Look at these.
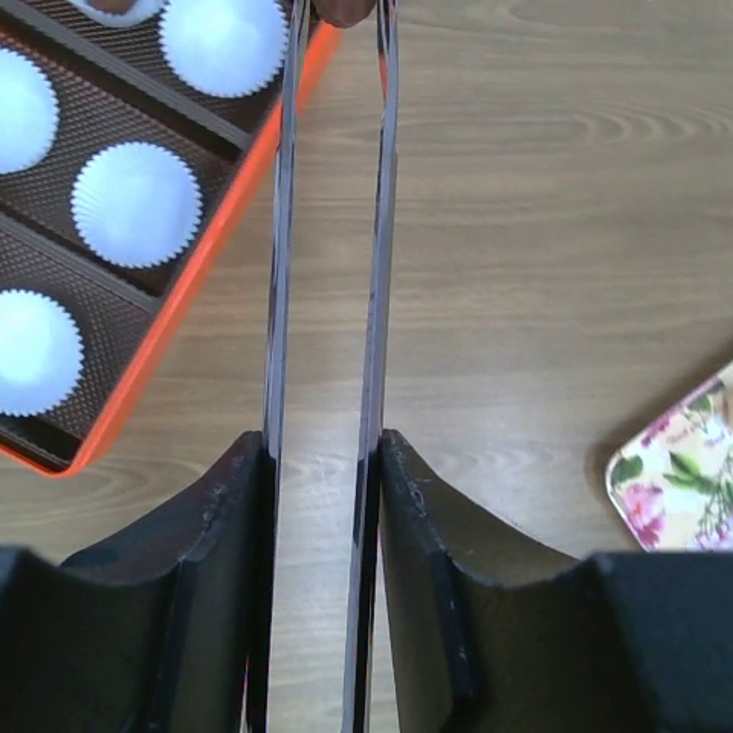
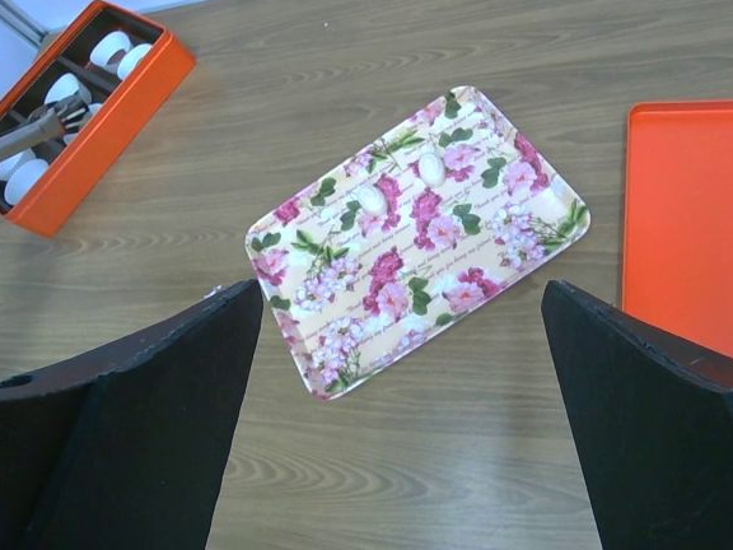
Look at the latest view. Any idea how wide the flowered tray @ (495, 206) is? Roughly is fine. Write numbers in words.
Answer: Thirty centimetres.
